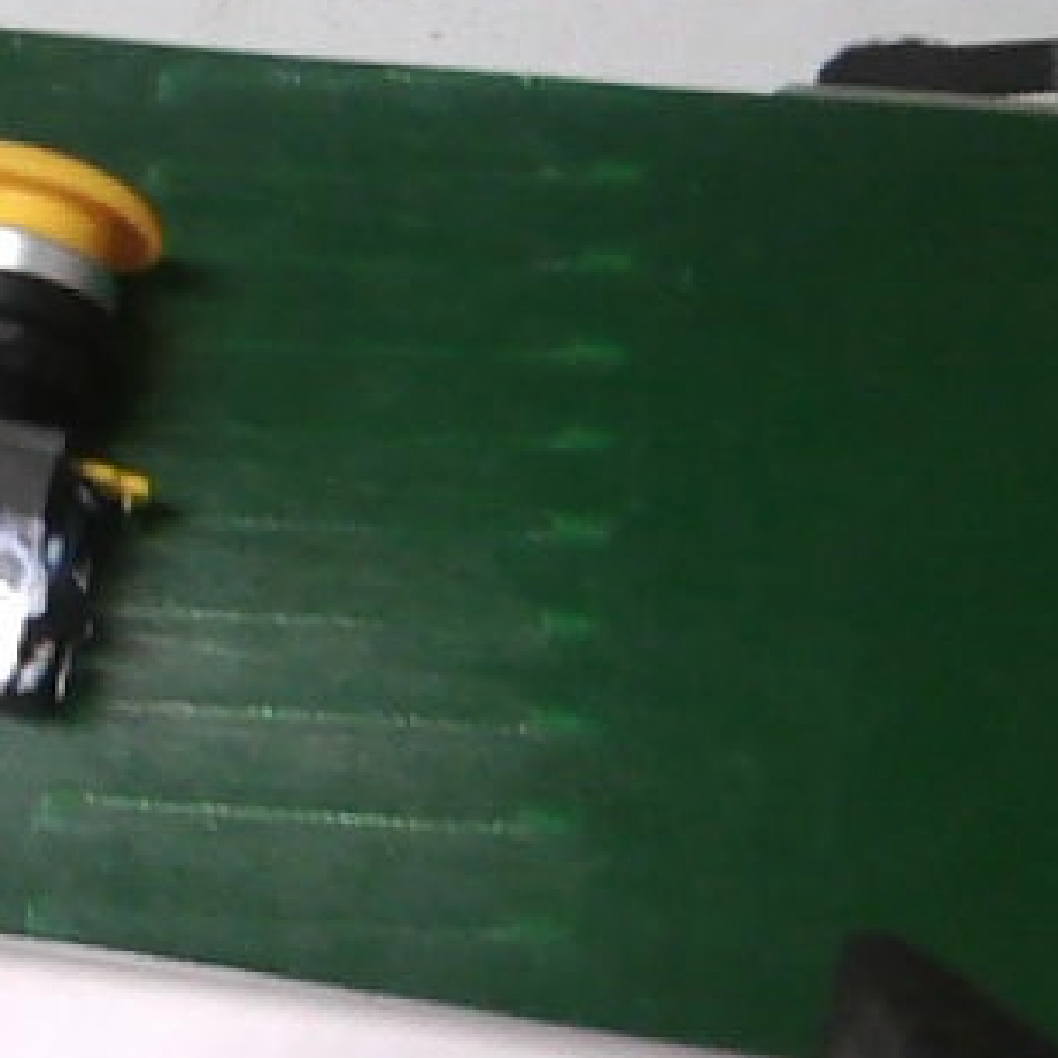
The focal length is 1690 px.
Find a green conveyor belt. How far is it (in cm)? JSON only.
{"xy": [739, 532], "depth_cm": 25.9}
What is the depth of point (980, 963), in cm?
24.2
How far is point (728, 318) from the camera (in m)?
0.267
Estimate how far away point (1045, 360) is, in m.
0.261
